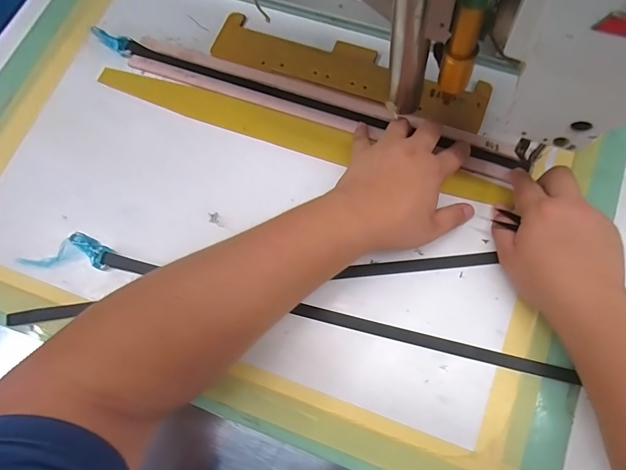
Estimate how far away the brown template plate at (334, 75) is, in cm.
42.9
